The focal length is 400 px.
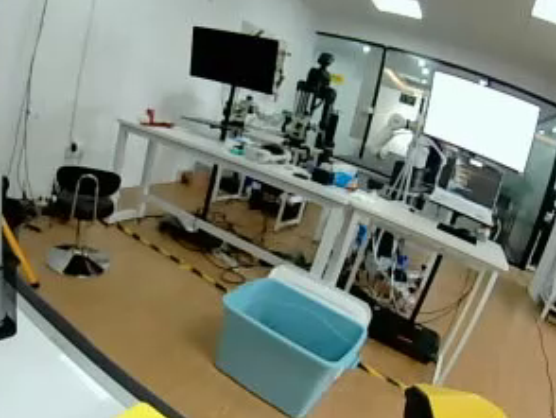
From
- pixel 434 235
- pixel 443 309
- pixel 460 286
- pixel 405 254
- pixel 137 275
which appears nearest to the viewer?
pixel 434 235

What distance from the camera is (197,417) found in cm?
128.2

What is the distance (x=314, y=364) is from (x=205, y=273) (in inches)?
46.20

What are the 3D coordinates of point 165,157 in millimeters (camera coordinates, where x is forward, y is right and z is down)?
(3813, -1102, -512)

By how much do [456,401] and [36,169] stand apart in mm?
2994

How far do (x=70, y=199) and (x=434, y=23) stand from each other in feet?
15.319

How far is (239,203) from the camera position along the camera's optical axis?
13.219 ft

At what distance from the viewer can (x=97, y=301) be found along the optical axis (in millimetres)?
1741

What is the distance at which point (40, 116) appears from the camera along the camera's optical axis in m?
2.378

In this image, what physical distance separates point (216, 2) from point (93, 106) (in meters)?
1.776

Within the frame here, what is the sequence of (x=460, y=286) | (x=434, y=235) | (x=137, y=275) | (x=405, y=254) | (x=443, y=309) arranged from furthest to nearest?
(x=460, y=286)
(x=405, y=254)
(x=443, y=309)
(x=137, y=275)
(x=434, y=235)

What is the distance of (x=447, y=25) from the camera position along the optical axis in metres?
4.304

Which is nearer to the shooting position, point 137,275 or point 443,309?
point 137,275

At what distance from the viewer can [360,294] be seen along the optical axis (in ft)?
8.273

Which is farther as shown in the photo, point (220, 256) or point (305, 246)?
point (305, 246)

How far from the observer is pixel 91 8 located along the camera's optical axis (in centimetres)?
244.7

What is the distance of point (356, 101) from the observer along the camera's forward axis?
5703 millimetres

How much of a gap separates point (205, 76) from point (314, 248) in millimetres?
1657

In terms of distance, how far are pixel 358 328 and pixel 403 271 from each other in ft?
4.731

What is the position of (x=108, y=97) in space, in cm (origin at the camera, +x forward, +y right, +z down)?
(288.5, -131.4, -91.0)

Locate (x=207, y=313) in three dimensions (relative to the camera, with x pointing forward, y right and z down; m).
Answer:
(1.948, -0.347, 0.527)

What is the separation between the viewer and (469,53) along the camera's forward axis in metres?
4.850

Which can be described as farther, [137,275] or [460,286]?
[460,286]
